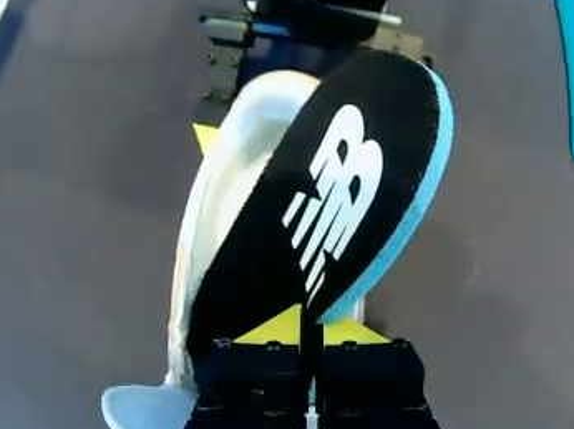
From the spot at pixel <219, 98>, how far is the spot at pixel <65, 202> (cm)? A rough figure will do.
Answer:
17 cm.
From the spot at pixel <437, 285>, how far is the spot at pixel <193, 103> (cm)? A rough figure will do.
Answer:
23 cm.
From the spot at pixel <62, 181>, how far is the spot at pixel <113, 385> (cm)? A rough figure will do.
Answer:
17 cm.
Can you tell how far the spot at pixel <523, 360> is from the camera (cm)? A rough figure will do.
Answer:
23 cm.
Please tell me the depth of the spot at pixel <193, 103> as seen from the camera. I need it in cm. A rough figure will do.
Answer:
25 cm.
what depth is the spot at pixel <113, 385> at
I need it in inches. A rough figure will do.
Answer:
9 in.
